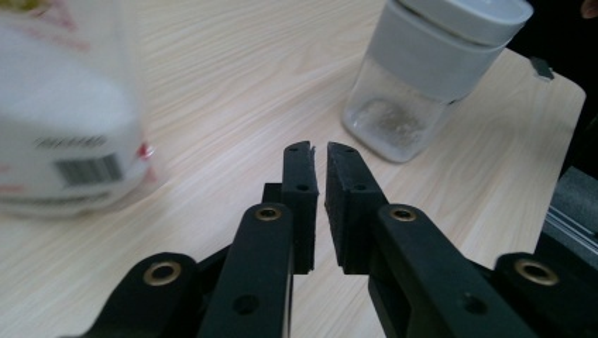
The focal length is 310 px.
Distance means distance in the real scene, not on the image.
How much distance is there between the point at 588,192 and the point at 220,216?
1.567 meters

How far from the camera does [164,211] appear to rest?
7.37 inches

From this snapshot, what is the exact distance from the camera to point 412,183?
0.238 m

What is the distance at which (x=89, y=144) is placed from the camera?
0.430 feet

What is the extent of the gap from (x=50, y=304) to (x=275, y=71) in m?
0.239

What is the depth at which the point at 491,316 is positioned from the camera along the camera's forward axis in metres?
0.043

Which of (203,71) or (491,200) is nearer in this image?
(491,200)

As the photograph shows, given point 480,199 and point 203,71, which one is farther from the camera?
point 203,71

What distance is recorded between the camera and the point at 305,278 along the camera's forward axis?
7.00 inches

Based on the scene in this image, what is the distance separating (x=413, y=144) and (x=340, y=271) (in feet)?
0.368

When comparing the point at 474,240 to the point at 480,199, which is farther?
the point at 480,199

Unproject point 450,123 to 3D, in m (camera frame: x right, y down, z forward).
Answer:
(0.147, -0.045, 0.295)

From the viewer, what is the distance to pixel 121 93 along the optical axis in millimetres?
133

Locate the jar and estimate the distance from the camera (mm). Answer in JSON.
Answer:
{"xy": [423, 78], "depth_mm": 191}

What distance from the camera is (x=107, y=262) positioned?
0.537ft

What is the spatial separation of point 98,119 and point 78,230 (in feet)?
0.263

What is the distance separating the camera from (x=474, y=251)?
0.688 feet

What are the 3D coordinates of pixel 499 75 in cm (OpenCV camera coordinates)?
(24.8, -11.6, 37.5)
